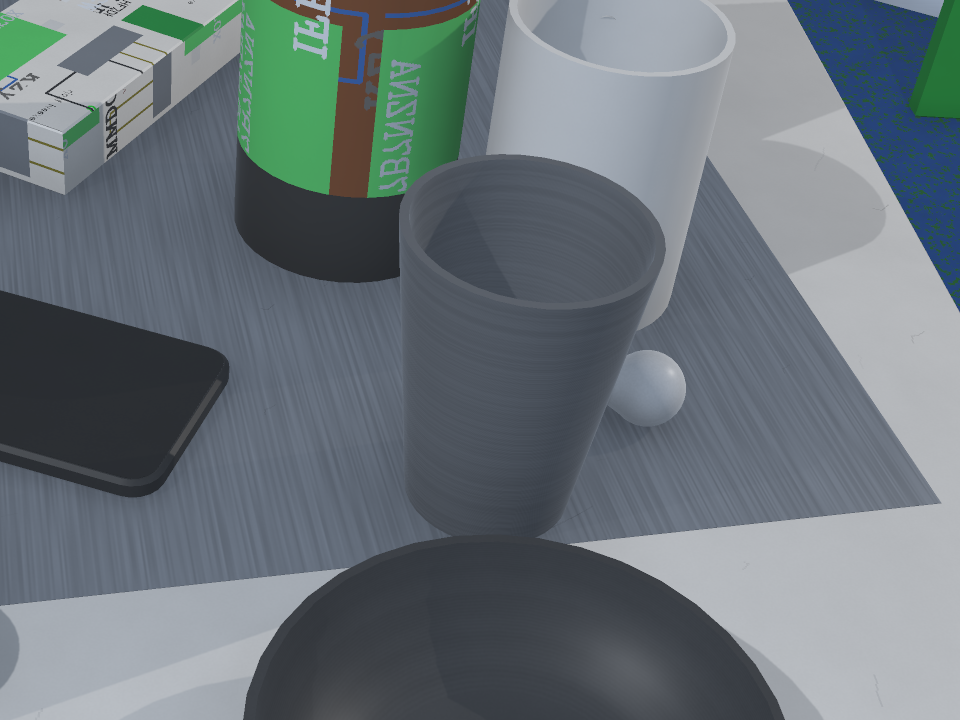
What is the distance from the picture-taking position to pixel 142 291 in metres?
0.601

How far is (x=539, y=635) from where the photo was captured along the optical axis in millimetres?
477

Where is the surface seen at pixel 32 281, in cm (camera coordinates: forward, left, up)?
(59.7, 16.8, 2.9)

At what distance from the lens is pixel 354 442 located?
551 mm

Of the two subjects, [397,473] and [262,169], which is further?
[262,169]

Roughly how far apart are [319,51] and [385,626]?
212mm

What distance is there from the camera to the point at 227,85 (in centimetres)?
72.6

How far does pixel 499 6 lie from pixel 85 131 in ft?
0.869

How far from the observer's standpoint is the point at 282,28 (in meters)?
0.562

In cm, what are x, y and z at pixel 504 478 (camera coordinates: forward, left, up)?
(49.7, -0.8, -3.7)

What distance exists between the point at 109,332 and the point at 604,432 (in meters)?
0.181

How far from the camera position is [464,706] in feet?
1.522

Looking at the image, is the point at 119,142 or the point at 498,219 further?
the point at 119,142

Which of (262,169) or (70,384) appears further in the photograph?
(262,169)

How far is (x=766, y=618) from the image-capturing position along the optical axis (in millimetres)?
512

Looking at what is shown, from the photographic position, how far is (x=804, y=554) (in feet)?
1.763

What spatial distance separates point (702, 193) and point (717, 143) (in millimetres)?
47
